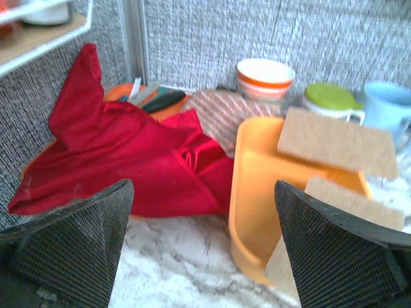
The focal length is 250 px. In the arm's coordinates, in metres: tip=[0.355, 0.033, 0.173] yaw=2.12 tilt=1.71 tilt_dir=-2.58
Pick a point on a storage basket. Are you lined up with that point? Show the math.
Storage basket: pixel (257, 186)
Where the gripper would land if it went straight down: (189, 291)
Error right in the image ≈ 0.093 m
Error up in the image ≈ 0.147 m
Image right, in the arm's axes = (cos(yaw), sin(yaw)) = (cos(2.12), sin(2.12)) = (-0.522, 0.853)
Image up, in the arm's axes = (-sin(yaw), cos(yaw)) = (-0.853, -0.522)
Move = error right * image right + error up * image up = 0.093 * (-0.522, 0.853) + 0.147 * (-0.853, -0.522) = (-0.174, 0.003) m
Goal = tip + move = (0.355, 0.033) + (-0.174, 0.003) = (0.181, 0.036) m
Distance to move = sqrt((-0.174)^2 + 0.003^2) = 0.174 m
Lined up (within 0.02 m)? 0.174 >= 0.02, so no
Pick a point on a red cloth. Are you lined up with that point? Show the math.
Red cloth: pixel (116, 160)
Where the gripper would land if it went straight down: (189, 291)
Error right in the image ≈ -0.113 m
Error up in the image ≈ 0.162 m
Image right, in the arm's axes = (cos(yaw), sin(yaw)) = (cos(2.12), sin(2.12)) = (-0.522, 0.853)
Image up, in the arm's axes = (-sin(yaw), cos(yaw)) = (-0.853, -0.522)
Move = error right * image right + error up * image up = -0.113 * (-0.522, 0.853) + 0.162 * (-0.853, -0.522) = (-0.079, -0.181) m
Goal = tip + move = (0.355, 0.033) + (-0.079, -0.181) = (0.276, -0.148) m
Distance to move = sqrt((-0.079)^2 + (-0.181)^2) = 0.197 m
Lined up (within 0.02 m)? 0.197 >= 0.02, so no
